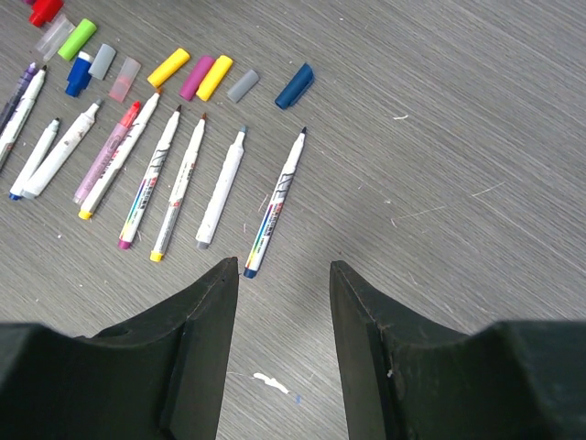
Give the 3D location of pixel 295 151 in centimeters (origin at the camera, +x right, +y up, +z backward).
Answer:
(0.6, 6.1, -30.3)

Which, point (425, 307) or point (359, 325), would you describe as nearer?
point (359, 325)

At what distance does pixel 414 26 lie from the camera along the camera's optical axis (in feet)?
1.006

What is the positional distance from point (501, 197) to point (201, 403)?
0.948ft

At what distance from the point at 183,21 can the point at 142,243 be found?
205 millimetres

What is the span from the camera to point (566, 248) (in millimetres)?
284

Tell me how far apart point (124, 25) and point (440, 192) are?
0.323 metres

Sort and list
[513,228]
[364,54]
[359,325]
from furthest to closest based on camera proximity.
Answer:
1. [364,54]
2. [513,228]
3. [359,325]

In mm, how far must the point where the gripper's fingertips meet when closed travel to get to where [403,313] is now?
69

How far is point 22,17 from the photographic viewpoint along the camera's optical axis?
13.46 inches

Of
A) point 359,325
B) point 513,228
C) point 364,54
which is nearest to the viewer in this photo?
point 359,325

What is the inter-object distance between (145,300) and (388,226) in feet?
0.717

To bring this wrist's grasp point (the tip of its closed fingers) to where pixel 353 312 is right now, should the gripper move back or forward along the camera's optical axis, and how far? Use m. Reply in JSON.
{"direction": "back", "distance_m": 0.057}

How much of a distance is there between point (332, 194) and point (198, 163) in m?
0.121

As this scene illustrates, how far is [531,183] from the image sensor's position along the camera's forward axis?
0.289 m

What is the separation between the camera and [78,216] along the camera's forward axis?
12.75 inches

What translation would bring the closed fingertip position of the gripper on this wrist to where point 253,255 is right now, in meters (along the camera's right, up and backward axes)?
(-0.027, -0.008, -0.150)

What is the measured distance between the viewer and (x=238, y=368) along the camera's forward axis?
0.302 m

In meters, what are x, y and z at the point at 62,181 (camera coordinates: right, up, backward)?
(-0.207, 0.039, -0.328)

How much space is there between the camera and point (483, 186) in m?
0.293

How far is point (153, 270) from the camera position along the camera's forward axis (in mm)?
314

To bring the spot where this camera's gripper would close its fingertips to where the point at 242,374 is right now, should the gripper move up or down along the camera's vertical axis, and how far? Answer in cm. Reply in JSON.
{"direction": "down", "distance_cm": 10.8}

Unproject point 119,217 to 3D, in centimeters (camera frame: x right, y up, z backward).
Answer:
(-15.1, 0.6, -32.0)

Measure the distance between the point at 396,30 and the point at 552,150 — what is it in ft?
0.534

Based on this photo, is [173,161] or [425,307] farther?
[173,161]

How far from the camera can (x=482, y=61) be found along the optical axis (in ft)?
0.982

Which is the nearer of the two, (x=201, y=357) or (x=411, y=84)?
(x=201, y=357)
